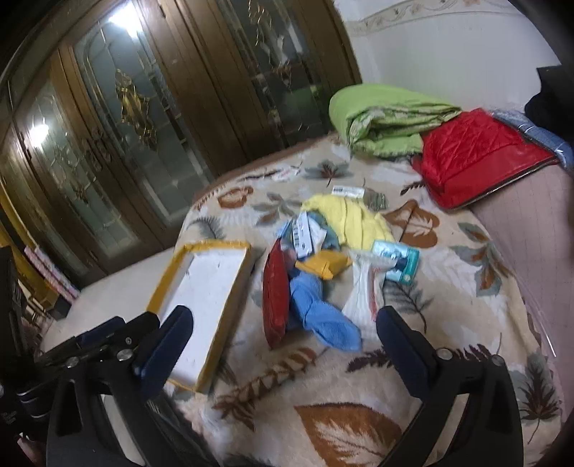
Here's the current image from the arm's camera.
[request] Estimate how far the spot at pixel (340, 346) lies from the spot at pixel (218, 204) in the physical scene. (Unit: m) Leave out the unit.
[reply] 0.570
[request] For this image, determine the depth of the spot at pixel (218, 204). (Unit: m) Leave out the unit.
[reply] 0.682
[request] How far does the camera sit from the spot at pixel (251, 112)? (Unit: m) Leave out the unit.
[reply] 1.030
[request] How far off is the spot at pixel (318, 156) from whoever took this picture? (Unit: m) Leave out the unit.
[reply] 0.699
[request] What is the direct line distance between the spot at pixel (207, 158) and the spot at pixel (251, 112)? (Unit: m) Leave out the unit.
[reply] 0.365
[request] What's the distance to the spot at pixel (415, 280) from the camera position? (Unit: m) Leave out the unit.
[reply] 0.303
